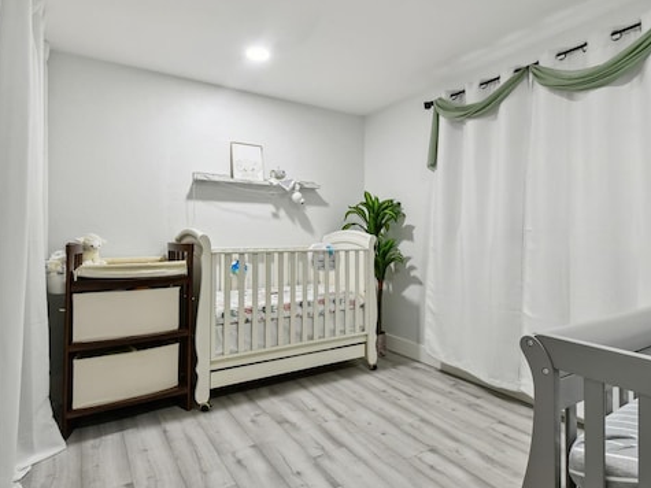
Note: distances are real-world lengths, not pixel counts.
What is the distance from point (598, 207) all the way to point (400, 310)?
183 centimetres

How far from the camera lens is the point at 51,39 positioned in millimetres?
2450

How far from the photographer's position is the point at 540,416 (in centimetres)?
90

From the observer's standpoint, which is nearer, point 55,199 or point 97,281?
point 97,281

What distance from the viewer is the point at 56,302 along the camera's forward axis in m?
2.56

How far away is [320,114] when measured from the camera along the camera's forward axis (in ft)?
12.2

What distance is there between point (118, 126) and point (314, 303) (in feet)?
6.22

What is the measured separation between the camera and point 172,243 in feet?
9.32

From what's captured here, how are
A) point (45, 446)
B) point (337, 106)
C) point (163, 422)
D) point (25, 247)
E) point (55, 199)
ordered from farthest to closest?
1. point (337, 106)
2. point (55, 199)
3. point (163, 422)
4. point (45, 446)
5. point (25, 247)

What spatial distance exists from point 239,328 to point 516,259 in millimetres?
1818

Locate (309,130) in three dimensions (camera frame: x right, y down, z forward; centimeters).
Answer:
(-15, -107, 365)

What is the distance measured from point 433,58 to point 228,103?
166cm

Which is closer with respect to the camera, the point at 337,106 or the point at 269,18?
the point at 269,18

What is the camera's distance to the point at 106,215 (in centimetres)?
274

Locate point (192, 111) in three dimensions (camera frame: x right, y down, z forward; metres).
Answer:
(-1.05, -1.04, 3.06)

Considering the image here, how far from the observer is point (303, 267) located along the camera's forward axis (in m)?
2.72

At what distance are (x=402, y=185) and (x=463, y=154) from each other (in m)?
0.76

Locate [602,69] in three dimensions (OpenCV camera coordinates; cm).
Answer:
(144, -91, 196)

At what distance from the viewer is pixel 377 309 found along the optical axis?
10.5 ft

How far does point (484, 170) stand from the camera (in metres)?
2.64

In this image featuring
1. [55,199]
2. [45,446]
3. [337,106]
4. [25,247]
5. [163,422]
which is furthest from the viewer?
[337,106]

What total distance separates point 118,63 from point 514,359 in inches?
133
